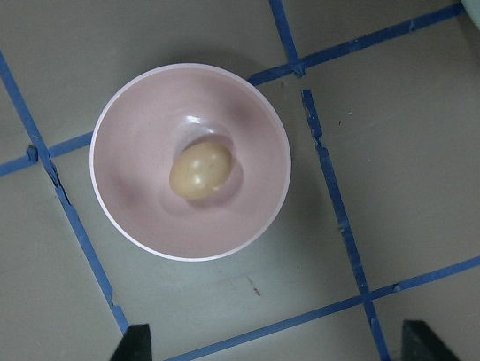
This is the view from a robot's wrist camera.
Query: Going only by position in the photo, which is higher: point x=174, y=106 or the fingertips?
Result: Point x=174, y=106 is higher in the photo.
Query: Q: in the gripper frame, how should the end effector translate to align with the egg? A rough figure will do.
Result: Slide 5 cm to the left and 5 cm up.
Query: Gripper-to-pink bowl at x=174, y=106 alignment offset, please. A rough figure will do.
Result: Roughly 7 cm to the left and 10 cm up.
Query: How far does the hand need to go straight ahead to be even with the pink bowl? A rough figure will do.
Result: That'd be 19 cm.
